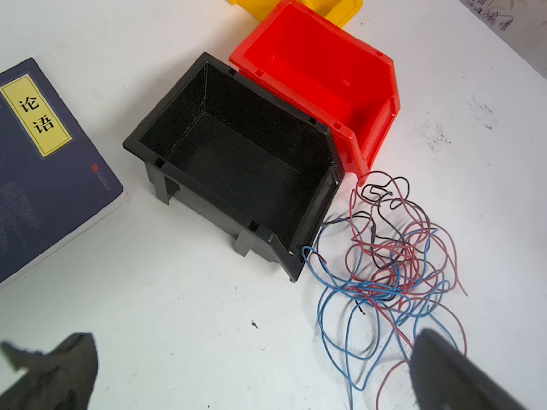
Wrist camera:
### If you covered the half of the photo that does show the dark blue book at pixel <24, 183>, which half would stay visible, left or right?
right

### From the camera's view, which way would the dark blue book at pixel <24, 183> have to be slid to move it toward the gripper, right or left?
right

